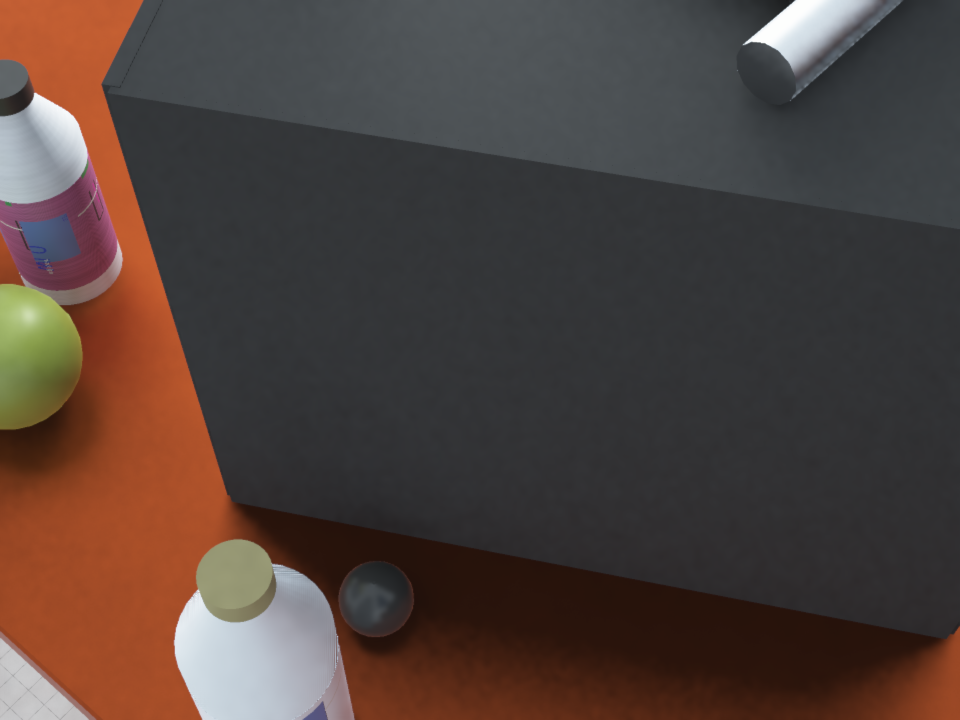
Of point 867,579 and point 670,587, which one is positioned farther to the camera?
point 670,587

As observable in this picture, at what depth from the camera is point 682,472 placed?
0.67 meters

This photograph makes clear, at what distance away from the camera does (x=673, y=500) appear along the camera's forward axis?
0.69m

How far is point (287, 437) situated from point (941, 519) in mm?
323

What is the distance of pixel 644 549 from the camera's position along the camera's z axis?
0.74 metres

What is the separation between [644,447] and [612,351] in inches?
3.00

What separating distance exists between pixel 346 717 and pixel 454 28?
1.073 feet

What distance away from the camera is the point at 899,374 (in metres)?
0.57

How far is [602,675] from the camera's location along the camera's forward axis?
29.14 inches

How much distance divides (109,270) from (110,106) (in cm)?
34.9

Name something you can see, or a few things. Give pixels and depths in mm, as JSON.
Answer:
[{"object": "bottle", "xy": [259, 641], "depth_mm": 567}]

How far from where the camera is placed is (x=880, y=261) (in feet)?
1.69

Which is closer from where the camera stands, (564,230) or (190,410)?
(564,230)

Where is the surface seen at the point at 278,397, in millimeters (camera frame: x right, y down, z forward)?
(-99, 18, 689)

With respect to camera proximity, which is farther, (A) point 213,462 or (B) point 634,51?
(A) point 213,462

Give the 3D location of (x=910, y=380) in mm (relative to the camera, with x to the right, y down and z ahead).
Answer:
(175, 8, 570)

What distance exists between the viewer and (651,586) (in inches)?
30.27

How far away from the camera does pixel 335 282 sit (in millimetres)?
599
